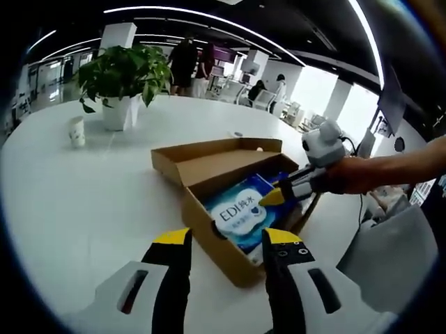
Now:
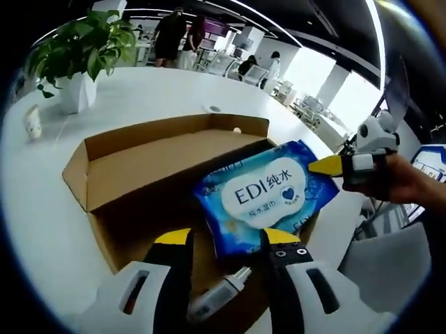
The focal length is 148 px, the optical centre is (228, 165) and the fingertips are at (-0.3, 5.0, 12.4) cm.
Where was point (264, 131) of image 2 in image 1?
[279, 149]
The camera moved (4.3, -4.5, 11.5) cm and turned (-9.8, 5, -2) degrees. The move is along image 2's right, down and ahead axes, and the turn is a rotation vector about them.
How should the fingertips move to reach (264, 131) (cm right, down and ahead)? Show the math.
Match in image 1: (279, 149)
Lens distortion: small
With the camera's turn undone = (279, 149) rotated by (9.8, -5, 2) degrees = (267, 125)
Shift in y = 125 - 131 = -6 px, too small to triangulate
Estimated depth ≈ 28.2 cm
Right of the camera ≈ 7.2 cm
Down from the camera ≈ -6.8 cm
From the fingertips = (right, down, depth) - fingertips = (7.2, -6.8, 28.2) - (-0.3, 5.0, 12.4) = (7.5, -11.8, 15.8) cm
Is that point where the fingertips would close? no
